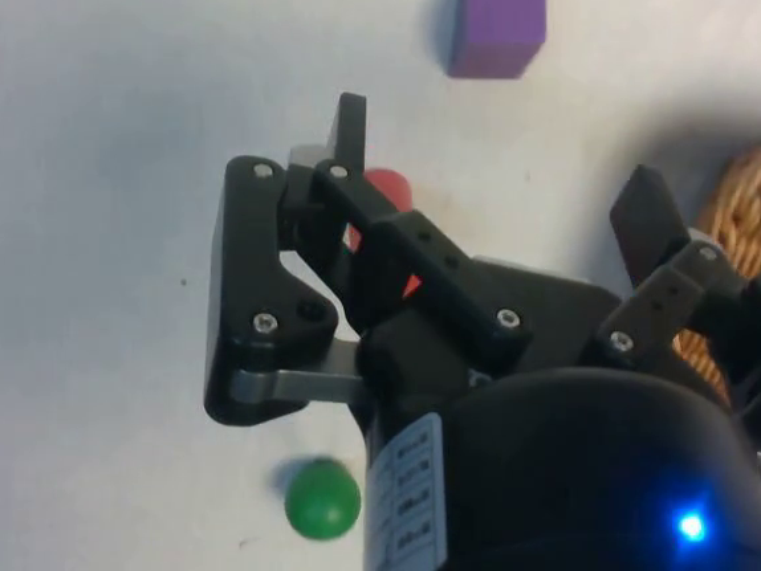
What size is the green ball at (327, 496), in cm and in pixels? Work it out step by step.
Real size ≈ 4.3 cm
Edges: (295, 529), (350, 474)
Size in the image = √((350 - 295)² + (529 - 474)²) = 78 px
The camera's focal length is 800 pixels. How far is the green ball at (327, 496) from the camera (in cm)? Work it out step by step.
Depth = focal length · real size / size in the image = 800 · 4.3 / 78 = 44.1 cm
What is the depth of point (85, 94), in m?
0.324
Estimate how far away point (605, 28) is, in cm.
31.9
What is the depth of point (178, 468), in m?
0.474
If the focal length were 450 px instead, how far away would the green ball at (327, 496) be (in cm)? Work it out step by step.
Depth = focal length · real size / size in the image = 450 · 4.3 / 78 = 24.8 cm
